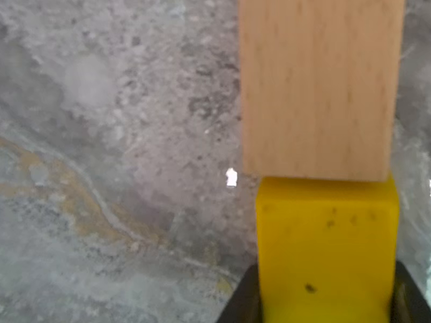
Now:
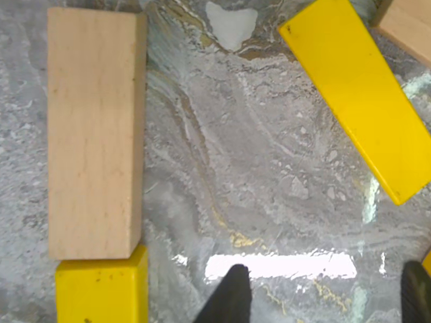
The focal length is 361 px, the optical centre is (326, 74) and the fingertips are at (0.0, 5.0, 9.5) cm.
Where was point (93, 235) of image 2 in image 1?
[323, 135]
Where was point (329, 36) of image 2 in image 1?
out of view
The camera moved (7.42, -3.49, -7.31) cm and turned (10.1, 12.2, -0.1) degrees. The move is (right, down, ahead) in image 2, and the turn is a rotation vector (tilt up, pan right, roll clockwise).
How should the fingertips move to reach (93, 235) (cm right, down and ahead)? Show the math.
Match in image 1: (323, 135)
Lens distortion: small
Corrected for the turn = (323, 135) rotated by (-10.1, -12.2, 0.1) degrees = (242, 206)
Shift in x = 242 − 93 = 149 px
Pixels from centre = 242 − 326 = -84 px
Depth = (focal length × move right − pixels from centre × move ahead) / shift = (361 × 7.42 − (-84) × (-7.31)) / 149 = (2678.62 − 614.04) / 149 = 2064.58 / 149 = 13.9 cm
Right of the camera ≈ -9.0 cm
Down from the camera ≈ 5.8 cm
From the fingertips = (right, down, depth) − fingertips = (-9.0, 5.8, 13.9) − (0.0, 5.0, 9.5) = (-9.0, 0.8, 4.4) cm
Would the fingertips close on that exact spot? no
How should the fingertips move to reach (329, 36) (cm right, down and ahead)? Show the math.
Match in image 1: out of view, so can't triangulate
Estimated depth ≈ 14.5 cm
Right of the camera = (x − centre x) × depth / focal length = (329 − 326) × 14.5 / 361 = 0.1 cm
Down from the camera = (y − centre y) × depth / focal length = (36 − 74) × 14.5 / 361 = -1.5 cm
From the fingertips = (right, down, depth) − fingertips = (0.1, -1.5, 14.5) − (0.0, 5.0, 9.5) = (0.1, -6.5, 5.0) cm
Would the fingertips close on that exact spot? no
